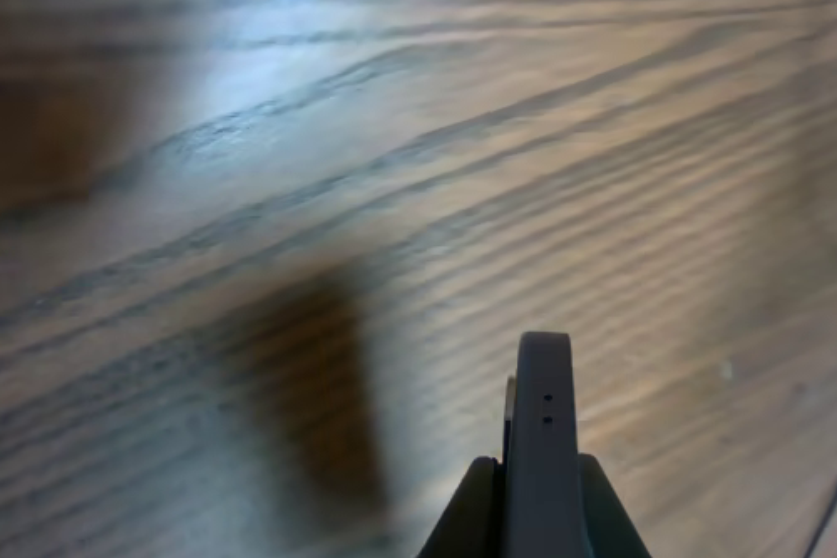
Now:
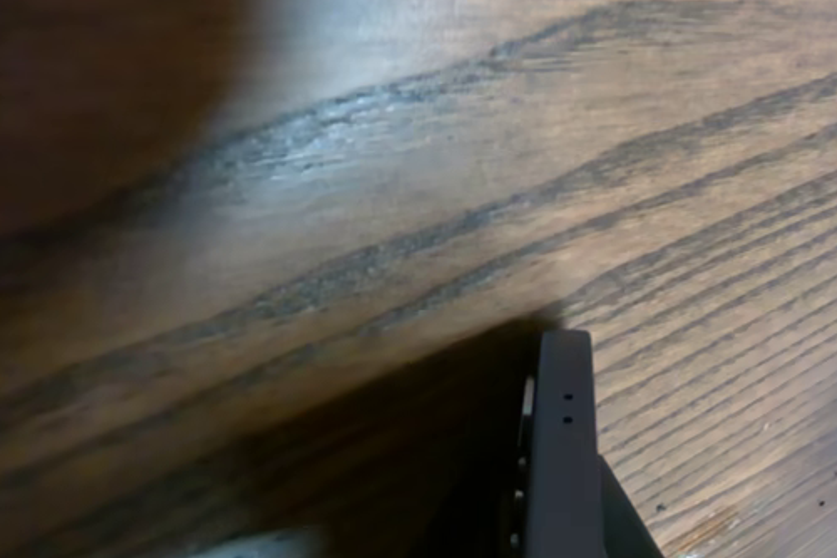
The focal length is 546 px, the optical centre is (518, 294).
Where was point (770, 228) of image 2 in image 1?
[573, 189]
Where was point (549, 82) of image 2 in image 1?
[358, 98]
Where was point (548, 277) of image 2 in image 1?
[386, 225]
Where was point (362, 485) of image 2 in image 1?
[272, 372]
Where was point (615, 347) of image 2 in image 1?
[455, 279]
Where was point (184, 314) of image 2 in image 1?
[140, 245]
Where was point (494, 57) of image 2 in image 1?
[316, 86]
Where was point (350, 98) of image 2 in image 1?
[227, 115]
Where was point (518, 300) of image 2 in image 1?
[366, 241]
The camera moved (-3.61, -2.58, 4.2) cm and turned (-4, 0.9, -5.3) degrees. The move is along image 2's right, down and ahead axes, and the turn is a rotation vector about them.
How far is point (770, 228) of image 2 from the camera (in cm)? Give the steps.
In image 1: (573, 189)
Lens distortion: small
Corrected for the turn = (573, 189) rotated by (4, -0.9, 5.3) degrees = (577, 154)
Shift in x = 577 - 770 = -193 px
Pixels from centre = 577 - 518 = 59 px
Depth = (focal length * move right - pixels from centre * move ahead) / shift = (546 * (-3.61) - 59 * 4.2) / (-193) = (-1971.06 - 247.8) / (-193) = -2218.86 / (-193) = 11.5 cm
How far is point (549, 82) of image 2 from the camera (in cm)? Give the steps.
In image 1: (358, 98)
Lens distortion: small
Corrected for the turn = (358, 98) rotated by (4, -0.9, 5.3) degrees = (365, 38)
Shift in x = 365 - 549 = -184 px
Pixels from centre = 365 - 518 = -153 px
Depth = (focal length * move right - pixels from centre * move ahead) / shift = (546 * (-3.61) - (-153) * 4.2) / (-184) = (-1971.06 - (-642.6)) / (-184) = -1328.46 / (-184) = 7.2 cm
